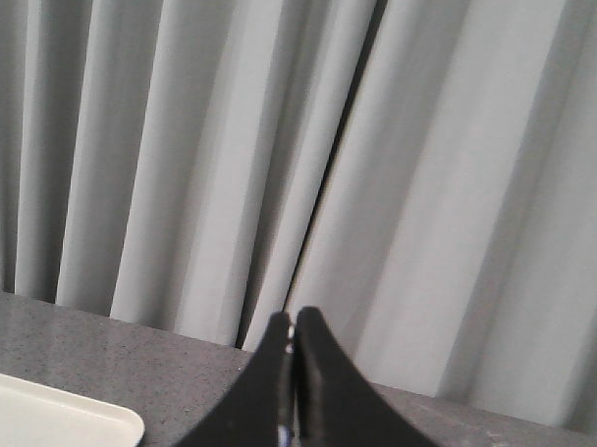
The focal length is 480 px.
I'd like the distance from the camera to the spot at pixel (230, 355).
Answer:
0.671 m
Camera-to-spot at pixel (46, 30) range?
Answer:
0.624 m
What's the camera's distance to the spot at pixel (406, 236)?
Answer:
0.691 m
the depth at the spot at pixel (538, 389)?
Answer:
0.692 m
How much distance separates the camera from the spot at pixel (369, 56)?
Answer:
0.631 m
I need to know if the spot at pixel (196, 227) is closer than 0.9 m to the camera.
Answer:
Yes
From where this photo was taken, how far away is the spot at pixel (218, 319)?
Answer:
0.685 m
